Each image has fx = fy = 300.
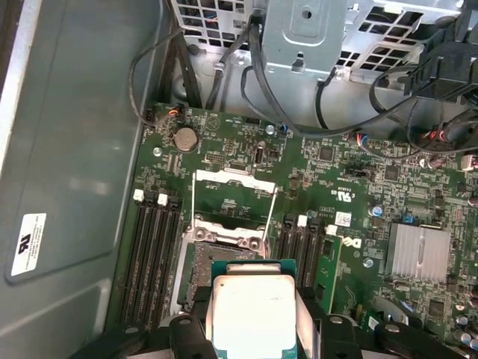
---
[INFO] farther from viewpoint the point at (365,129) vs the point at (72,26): point at (365,129)
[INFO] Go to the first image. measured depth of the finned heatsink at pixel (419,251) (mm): 239
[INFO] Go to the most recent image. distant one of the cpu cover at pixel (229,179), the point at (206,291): cpu cover at pixel (229,179)
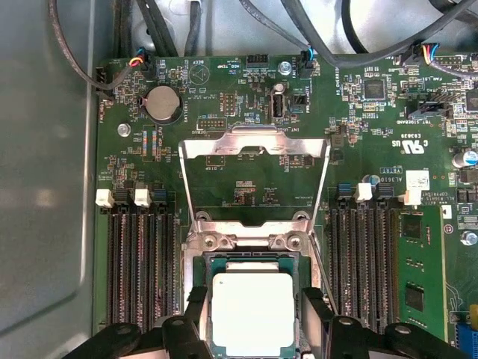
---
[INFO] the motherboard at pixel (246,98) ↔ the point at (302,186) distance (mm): 60
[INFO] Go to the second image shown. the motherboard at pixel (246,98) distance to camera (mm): 173
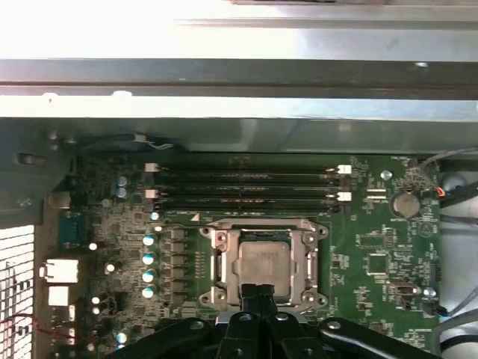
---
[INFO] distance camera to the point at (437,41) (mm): 264
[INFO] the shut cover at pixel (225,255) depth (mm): 233
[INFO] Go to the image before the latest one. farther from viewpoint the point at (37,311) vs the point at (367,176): point at (367,176)
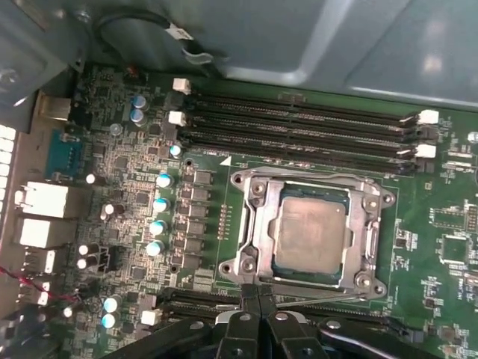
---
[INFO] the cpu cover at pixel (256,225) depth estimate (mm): 178
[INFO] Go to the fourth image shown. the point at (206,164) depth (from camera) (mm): 187
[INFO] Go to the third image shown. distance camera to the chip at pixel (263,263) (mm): 231
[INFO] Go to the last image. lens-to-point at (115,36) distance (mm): 152
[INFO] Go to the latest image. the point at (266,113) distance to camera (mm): 187
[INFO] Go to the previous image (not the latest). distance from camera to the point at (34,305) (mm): 204
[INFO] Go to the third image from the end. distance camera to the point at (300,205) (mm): 167
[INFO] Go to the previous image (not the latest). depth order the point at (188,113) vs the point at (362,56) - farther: point at (362,56)
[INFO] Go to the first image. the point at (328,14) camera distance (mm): 182
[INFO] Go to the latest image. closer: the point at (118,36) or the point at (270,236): point at (118,36)
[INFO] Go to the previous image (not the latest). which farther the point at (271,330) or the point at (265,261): point at (265,261)
